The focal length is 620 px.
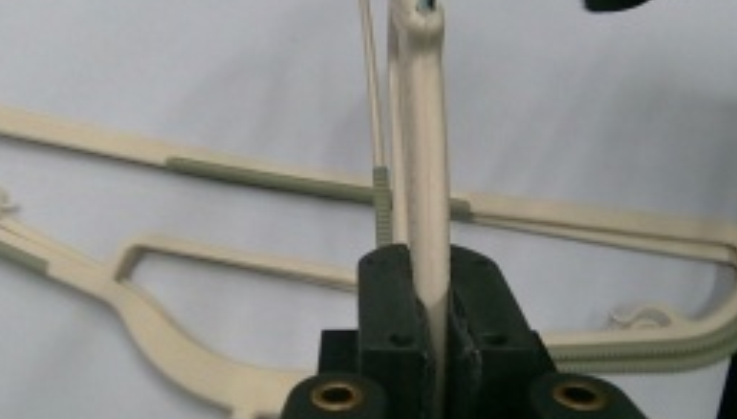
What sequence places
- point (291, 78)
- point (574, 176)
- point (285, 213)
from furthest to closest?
1. point (291, 78)
2. point (574, 176)
3. point (285, 213)

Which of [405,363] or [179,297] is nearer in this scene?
[405,363]

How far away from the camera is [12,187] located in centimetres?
30.1

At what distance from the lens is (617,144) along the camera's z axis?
33.9 cm

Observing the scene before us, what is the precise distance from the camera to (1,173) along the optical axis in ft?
1.008

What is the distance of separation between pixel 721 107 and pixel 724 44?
66mm

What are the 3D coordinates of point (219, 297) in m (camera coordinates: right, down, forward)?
(-0.065, 0.038, 0.266)

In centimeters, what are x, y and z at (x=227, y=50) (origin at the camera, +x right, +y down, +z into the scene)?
(-8.4, -9.4, 37.7)

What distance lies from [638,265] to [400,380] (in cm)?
24.5

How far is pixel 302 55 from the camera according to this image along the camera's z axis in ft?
1.239

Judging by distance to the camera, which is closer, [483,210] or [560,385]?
[560,385]

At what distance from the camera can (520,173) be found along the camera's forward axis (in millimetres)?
323

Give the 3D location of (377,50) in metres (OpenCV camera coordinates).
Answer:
(0.005, -0.094, 0.380)

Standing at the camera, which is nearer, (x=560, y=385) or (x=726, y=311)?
(x=560, y=385)

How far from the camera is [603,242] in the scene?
295 millimetres

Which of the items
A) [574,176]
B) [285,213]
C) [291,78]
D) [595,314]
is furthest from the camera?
[291,78]

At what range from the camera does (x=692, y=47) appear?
0.399m

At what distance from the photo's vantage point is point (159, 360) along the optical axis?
0.243 m

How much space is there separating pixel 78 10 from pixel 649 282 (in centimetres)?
36.5

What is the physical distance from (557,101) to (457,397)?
31.1 cm

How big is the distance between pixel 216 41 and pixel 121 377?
21.9 centimetres

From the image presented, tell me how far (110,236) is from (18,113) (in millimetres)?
105

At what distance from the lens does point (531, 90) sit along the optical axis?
1.201 ft
